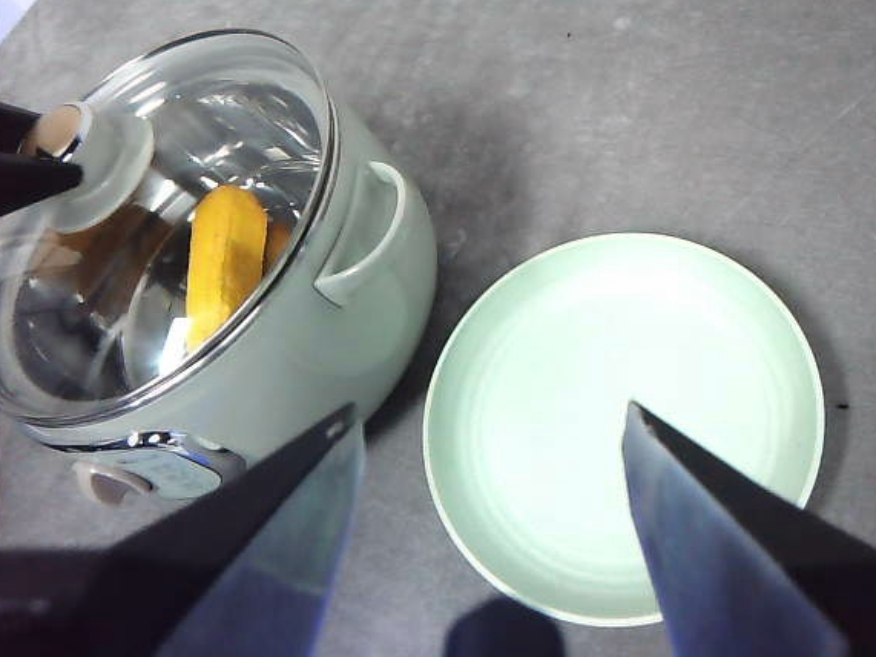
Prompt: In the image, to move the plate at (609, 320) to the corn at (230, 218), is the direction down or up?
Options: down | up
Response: up

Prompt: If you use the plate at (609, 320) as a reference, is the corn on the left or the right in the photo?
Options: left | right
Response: left

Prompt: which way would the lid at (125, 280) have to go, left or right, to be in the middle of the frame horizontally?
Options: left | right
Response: right

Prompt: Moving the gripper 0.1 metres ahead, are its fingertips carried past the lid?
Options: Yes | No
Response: No

